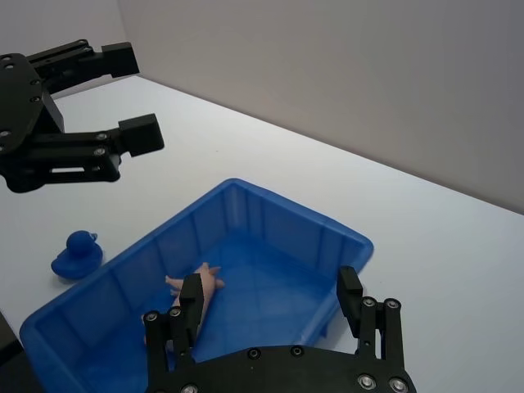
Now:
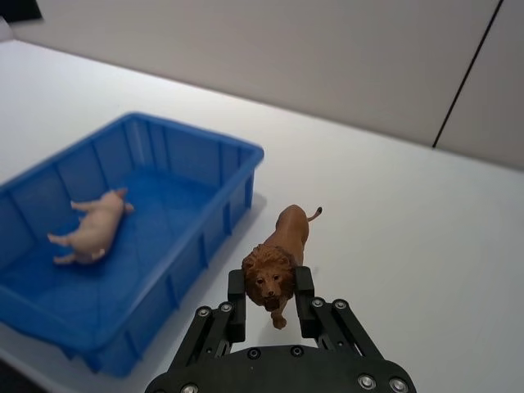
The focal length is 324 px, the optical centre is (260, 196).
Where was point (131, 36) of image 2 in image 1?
[235, 78]
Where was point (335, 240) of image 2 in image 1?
[454, 365]
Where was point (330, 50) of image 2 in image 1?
[456, 109]
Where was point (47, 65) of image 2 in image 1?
[157, 102]
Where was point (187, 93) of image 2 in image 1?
[284, 140]
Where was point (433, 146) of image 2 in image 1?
out of view
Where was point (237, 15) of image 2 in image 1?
[348, 66]
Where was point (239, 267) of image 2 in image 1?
hidden
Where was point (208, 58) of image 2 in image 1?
[310, 105]
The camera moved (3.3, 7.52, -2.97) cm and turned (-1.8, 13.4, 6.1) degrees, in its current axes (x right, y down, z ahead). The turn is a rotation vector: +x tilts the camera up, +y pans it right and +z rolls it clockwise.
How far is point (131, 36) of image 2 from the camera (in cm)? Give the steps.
Same point in image 1: (235, 78)
Lens distortion: small
Without the rotation = (235, 78) rotated by (1.8, -13.4, -6.1) degrees = (141, 68)
Disparity in y = 68 - 36 = 32 px
Pixels from centre = 68 - 196 = -128 px
Depth = (focal length * move down - pixels from centre * move ahead) / disparity = (324 * 7.52 - (-128) * (-2.97)) / 32 = (2436.48 - 380.16) / 32 = 2056.32 / 32 = 64.3 cm
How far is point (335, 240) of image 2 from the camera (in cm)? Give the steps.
Same point in image 1: (454, 365)
Lens distortion: small
Without the rotation = (454, 365) rotated by (1.8, -13.4, -6.1) degrees = (374, 320)
Disparity in y = 320 - 240 = 80 px
Pixels from centre = 320 - 196 = 124 px
Depth = (focal length * move down - pixels from centre * move ahead) / disparity = (324 * 7.52 - 124 * (-2.97)) / 80 = (2436.48 - (-368.28)) / 80 = 2804.76 / 80 = 35.1 cm
